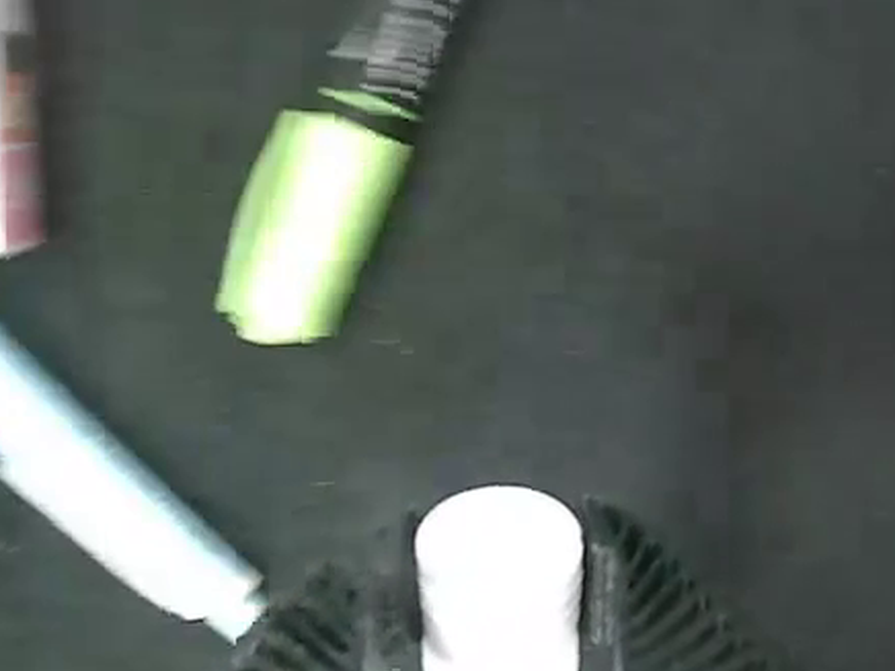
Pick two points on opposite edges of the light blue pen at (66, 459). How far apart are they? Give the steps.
Actual size ≈ 2.1 cm
Edge pixels: (28, 499), (99, 425)
Apparent size = √((99 − 28)² + (499 − 425)²) = 103 px
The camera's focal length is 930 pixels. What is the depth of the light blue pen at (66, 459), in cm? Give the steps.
Depth = focal length × actual size ÷ apparent size = 930 × 2.1 ÷ 103 = 19.0 cm
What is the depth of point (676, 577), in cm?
11.5
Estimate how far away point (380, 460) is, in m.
0.196
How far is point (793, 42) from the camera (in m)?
0.174
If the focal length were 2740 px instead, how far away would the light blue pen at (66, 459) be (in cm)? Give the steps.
Depth = focal length × actual size ÷ apparent size = 2740 × 2.1 ÷ 103 = 55.9 cm
